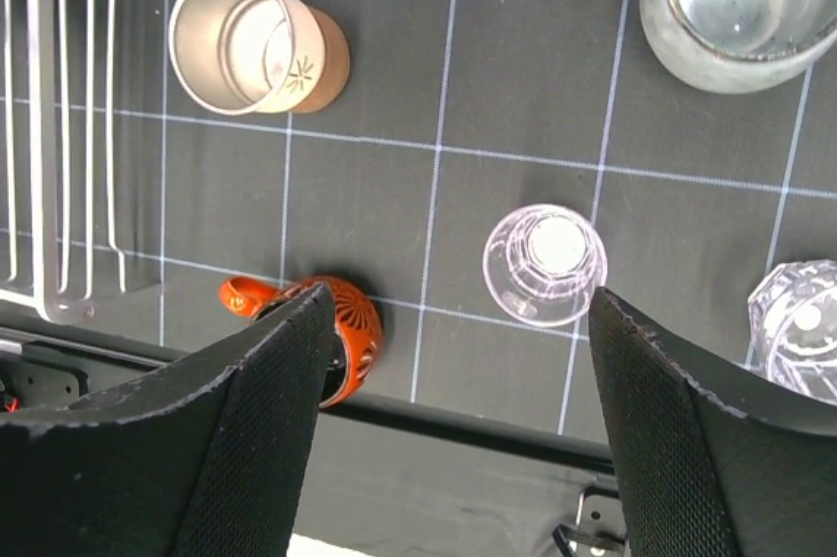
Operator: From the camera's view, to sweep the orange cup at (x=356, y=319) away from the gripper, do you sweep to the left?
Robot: yes
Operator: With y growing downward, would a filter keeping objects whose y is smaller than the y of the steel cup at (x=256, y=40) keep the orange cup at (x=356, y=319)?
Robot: no
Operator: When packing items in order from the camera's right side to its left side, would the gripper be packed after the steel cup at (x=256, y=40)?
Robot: no
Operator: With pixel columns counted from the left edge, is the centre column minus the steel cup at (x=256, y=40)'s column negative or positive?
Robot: positive
